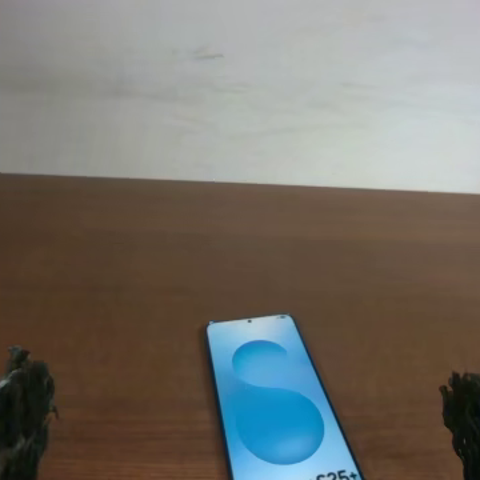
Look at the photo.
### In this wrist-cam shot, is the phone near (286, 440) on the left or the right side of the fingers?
right

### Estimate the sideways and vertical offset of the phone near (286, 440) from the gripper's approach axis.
Move the gripper 1.7 centimetres right and 15.6 centimetres down.

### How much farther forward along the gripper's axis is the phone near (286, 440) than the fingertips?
Close to 11.4 centimetres.

